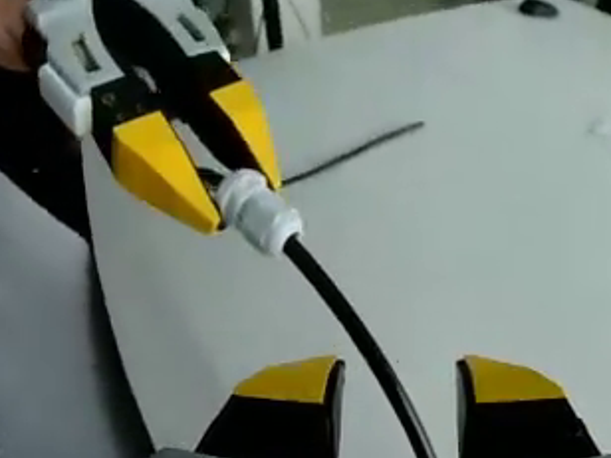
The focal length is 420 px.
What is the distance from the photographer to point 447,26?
696mm

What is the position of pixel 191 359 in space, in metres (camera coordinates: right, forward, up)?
(-0.087, 0.295, -0.099)

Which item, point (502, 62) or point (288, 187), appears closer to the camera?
point (288, 187)

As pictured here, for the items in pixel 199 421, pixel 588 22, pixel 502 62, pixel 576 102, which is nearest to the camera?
pixel 199 421

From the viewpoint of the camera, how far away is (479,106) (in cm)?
49.2

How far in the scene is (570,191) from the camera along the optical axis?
0.370 metres

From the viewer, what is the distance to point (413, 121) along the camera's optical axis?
476 millimetres

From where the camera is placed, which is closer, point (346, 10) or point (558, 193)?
point (558, 193)

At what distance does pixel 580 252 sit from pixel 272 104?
1.321 feet

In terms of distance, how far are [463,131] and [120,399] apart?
0.446 m

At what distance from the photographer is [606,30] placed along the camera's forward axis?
0.692 meters

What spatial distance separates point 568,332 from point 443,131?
10.90 inches

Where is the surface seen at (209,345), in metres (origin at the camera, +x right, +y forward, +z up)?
(-0.074, 0.303, -0.089)

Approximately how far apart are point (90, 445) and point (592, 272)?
418 mm

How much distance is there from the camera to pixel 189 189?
0.446 feet

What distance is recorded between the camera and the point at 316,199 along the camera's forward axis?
0.401 m

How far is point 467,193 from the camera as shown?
38.6 cm

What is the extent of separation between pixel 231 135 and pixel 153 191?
39mm

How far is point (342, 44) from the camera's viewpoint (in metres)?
0.647

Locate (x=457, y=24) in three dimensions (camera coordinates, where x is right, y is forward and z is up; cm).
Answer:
(28.6, 70.0, 39.2)

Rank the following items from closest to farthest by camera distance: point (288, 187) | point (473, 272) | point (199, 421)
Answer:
point (199, 421), point (473, 272), point (288, 187)

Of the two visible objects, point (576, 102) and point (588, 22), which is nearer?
point (576, 102)
